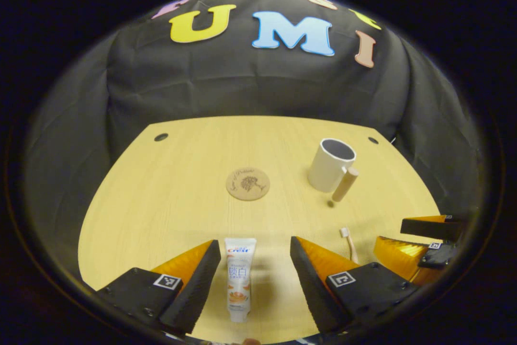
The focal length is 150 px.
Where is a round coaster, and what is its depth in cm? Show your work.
Pixel: (248, 180)
Endpoints: (226, 184), (269, 184)
Span in pixels = 269 - 226 = 43 px
Actual span ≈ 9.6 cm
Distance from the camera = focal length · actual span / span in pixels = 150 · 9.6 / 43 = 33.5 cm
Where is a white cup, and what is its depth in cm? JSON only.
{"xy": [340, 159], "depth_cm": 24.6}
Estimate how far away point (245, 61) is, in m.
0.530
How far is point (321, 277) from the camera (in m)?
0.070
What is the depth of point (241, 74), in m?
0.585
